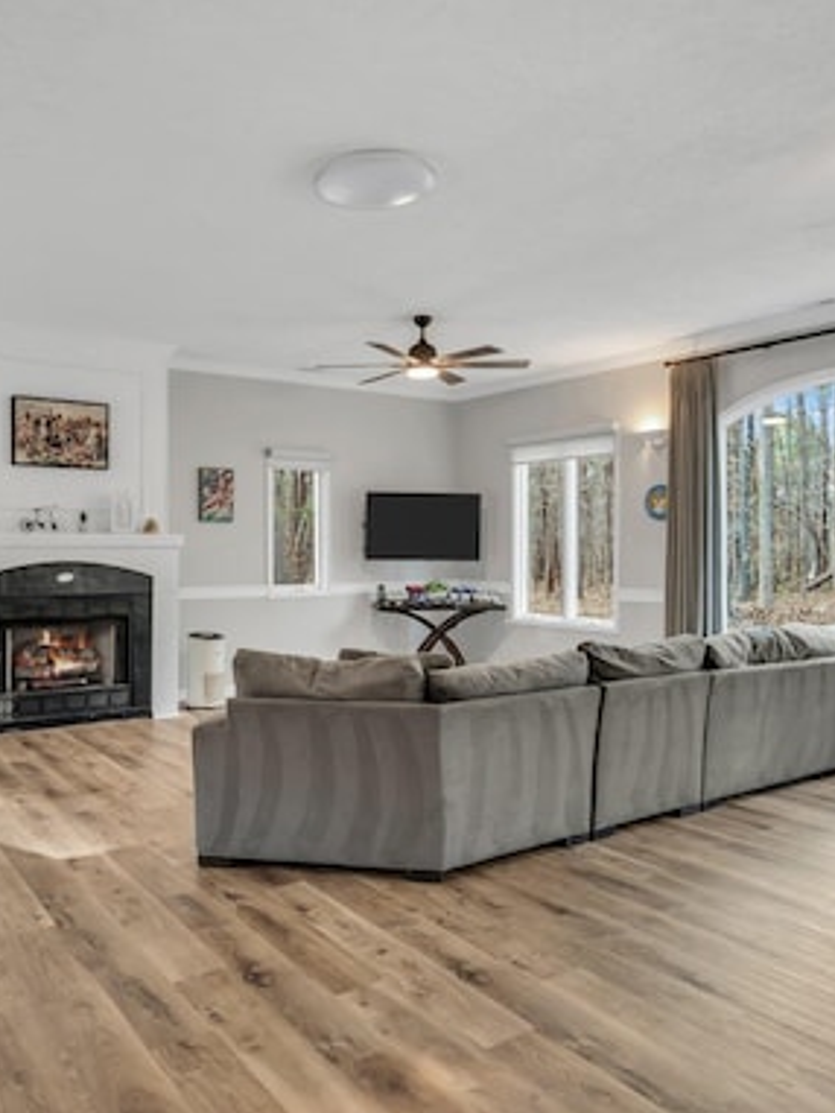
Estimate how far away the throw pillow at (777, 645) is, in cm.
478.1
